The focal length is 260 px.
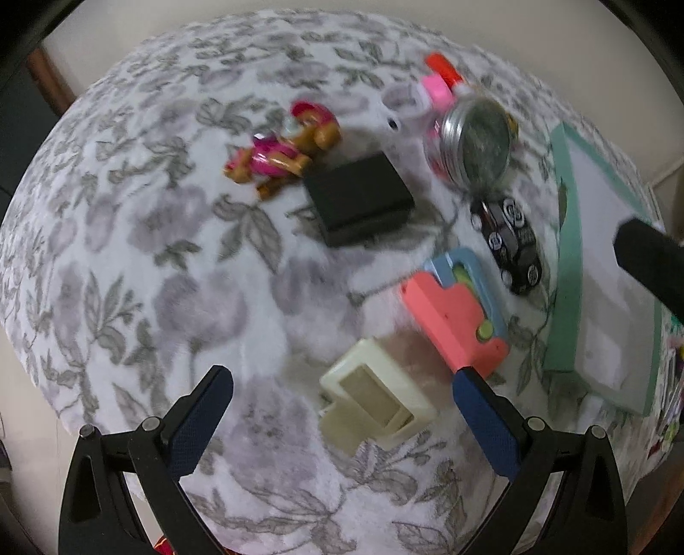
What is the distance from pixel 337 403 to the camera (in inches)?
4.41

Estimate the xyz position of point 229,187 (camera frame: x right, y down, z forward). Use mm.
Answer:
(-74, -71, 155)

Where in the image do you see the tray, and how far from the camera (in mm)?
(564, 273), 145 mm

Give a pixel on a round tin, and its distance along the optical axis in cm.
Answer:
[475, 145], 12.6 cm

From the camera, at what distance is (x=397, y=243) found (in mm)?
151

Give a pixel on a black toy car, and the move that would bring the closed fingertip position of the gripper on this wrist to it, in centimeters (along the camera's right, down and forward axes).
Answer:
(508, 243), offset (10.4, -6.5, 0.6)

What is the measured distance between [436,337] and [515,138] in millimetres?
195

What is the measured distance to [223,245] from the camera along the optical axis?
146mm

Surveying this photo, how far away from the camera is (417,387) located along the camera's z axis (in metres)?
0.105

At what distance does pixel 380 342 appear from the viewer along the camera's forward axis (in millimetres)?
138

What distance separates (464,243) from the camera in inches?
6.07

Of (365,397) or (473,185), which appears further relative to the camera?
(473,185)

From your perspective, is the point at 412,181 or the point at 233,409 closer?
the point at 233,409

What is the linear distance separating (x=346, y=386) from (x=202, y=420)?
0.203 feet

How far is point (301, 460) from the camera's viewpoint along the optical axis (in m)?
0.121

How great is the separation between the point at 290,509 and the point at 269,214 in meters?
0.180

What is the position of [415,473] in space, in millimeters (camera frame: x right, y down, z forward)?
(43, 104, 122)

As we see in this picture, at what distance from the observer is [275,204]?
153 millimetres

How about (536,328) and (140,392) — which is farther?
(536,328)

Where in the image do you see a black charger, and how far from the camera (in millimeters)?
(358,199), 128 millimeters

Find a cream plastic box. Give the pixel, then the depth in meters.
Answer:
(377,405), 0.108 meters

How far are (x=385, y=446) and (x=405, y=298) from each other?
2.97 inches
